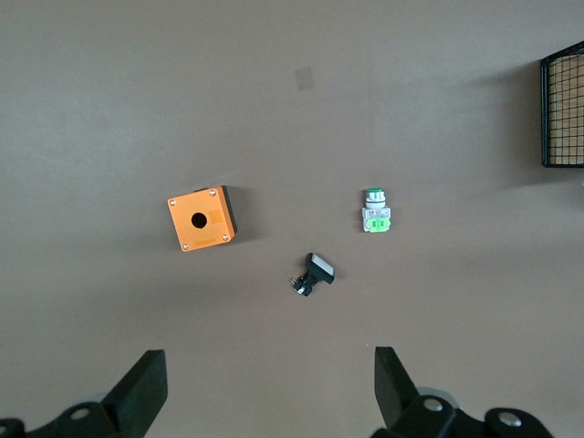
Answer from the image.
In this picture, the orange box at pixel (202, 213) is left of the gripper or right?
left
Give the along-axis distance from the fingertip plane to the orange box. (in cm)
33 centimeters
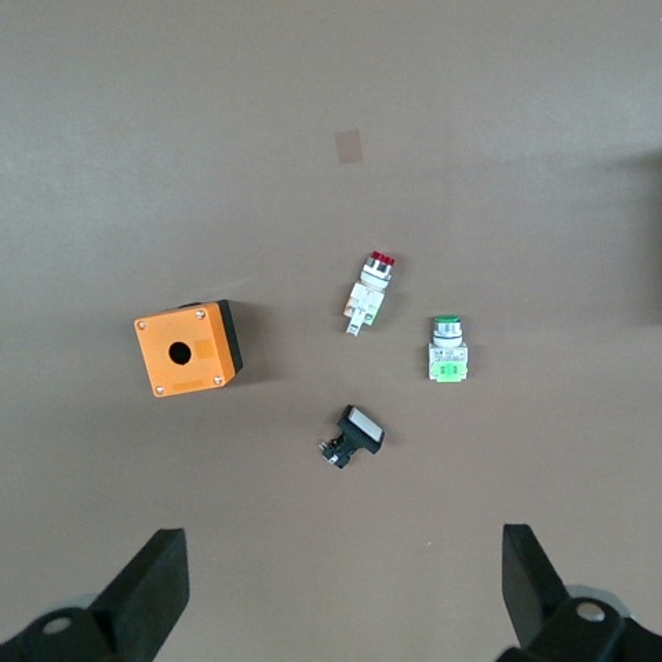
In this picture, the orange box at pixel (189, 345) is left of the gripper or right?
left
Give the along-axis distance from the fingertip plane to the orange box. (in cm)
34 centimeters
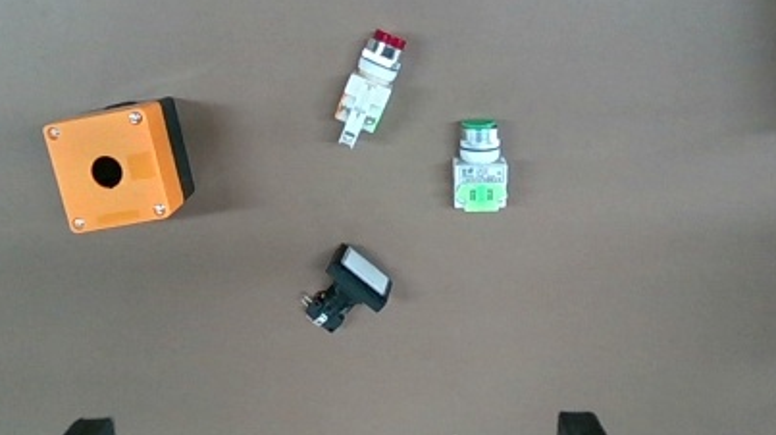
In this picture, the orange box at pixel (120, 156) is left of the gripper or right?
left
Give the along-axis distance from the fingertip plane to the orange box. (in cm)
34 centimeters
